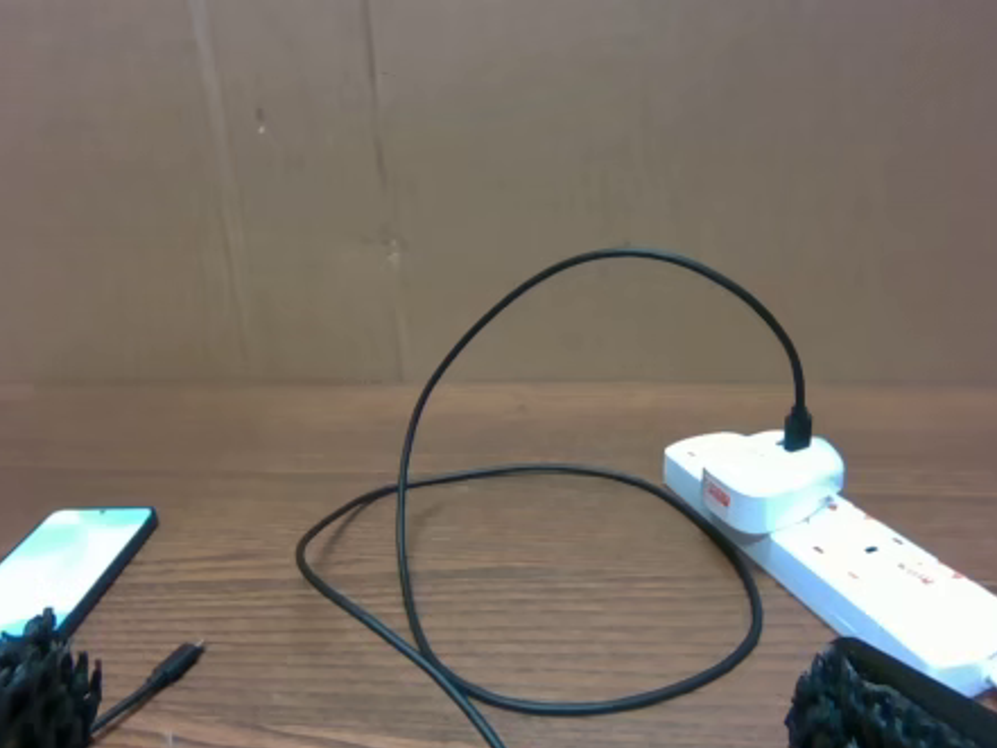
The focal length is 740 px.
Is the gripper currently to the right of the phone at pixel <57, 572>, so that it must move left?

yes

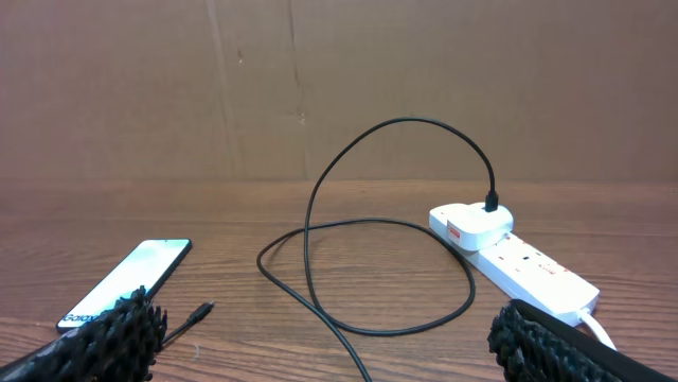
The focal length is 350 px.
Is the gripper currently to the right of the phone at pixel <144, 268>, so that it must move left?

yes

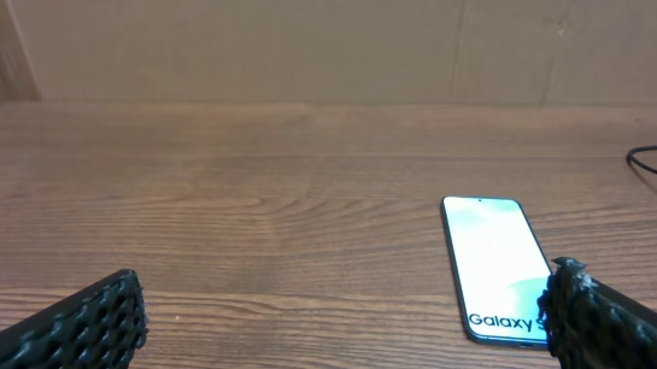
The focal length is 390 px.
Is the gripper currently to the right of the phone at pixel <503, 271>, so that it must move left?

no

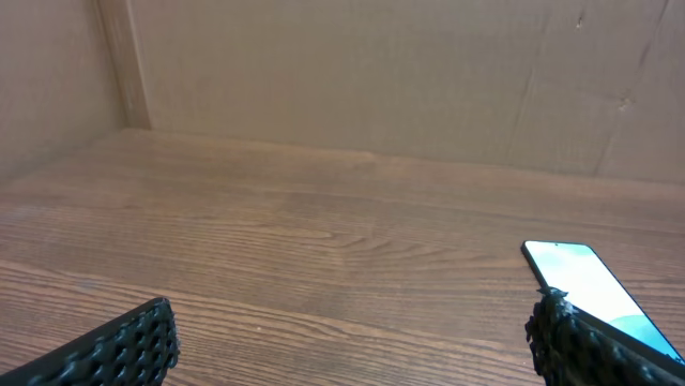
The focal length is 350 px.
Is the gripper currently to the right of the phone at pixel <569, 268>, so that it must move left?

no

